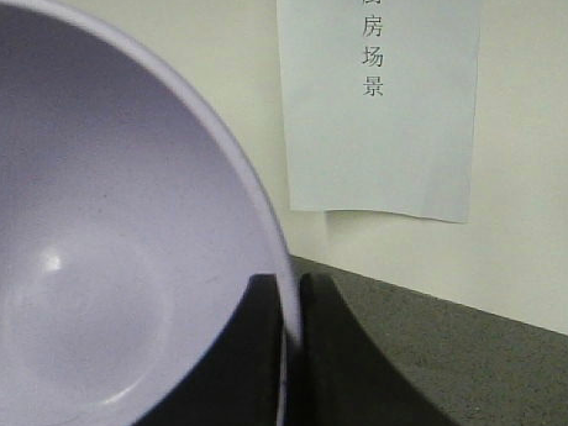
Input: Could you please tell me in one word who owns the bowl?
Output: Unknown
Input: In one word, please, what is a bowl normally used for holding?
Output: Food
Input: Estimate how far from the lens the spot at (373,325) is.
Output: Somewhere near 28.6 in.
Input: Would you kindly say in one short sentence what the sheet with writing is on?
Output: The sheet is on the pale wall.
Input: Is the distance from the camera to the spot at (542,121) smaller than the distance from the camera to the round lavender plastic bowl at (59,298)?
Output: nope
